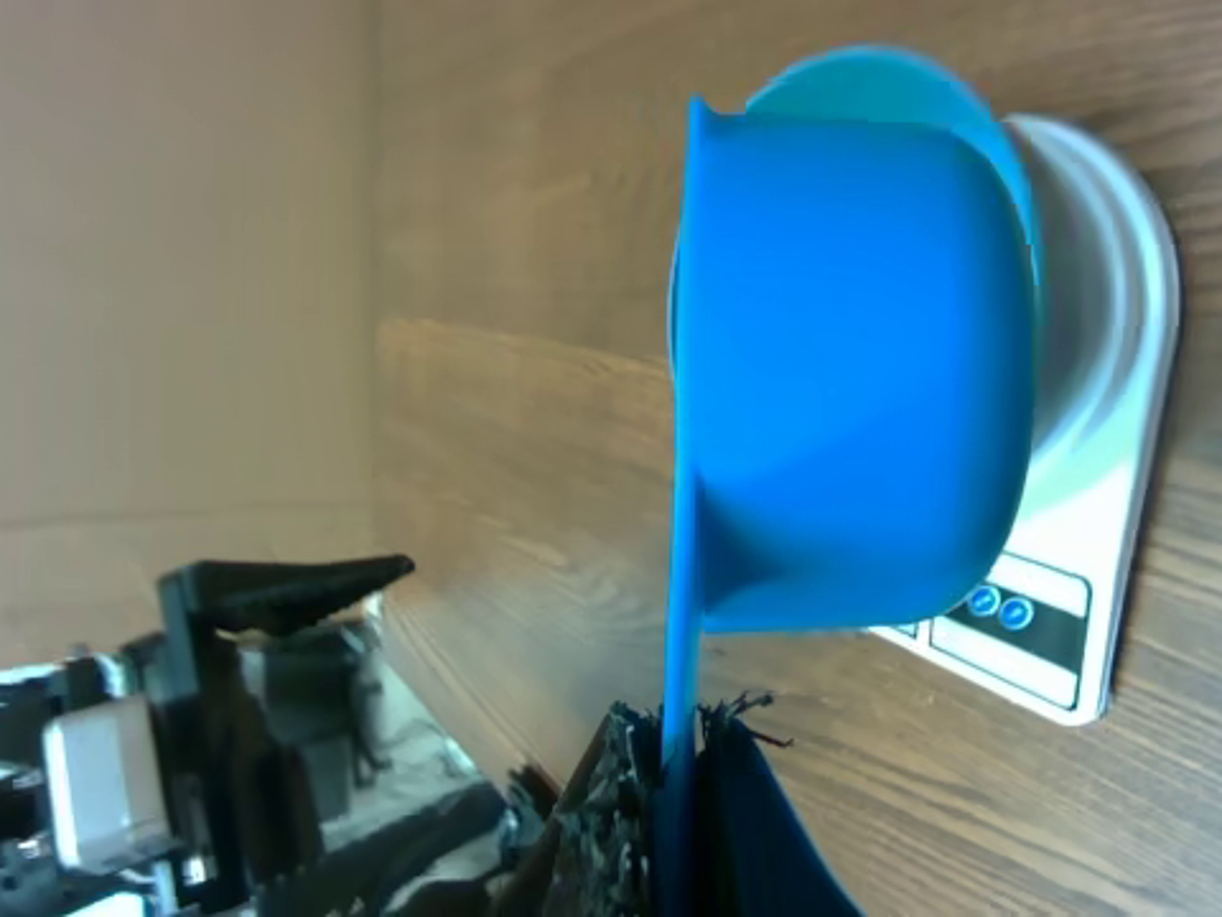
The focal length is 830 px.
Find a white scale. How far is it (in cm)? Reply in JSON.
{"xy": [1024, 640], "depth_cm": 31.9}
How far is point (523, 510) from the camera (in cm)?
69.6
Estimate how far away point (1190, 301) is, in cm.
28.0
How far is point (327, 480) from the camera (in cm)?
98.6
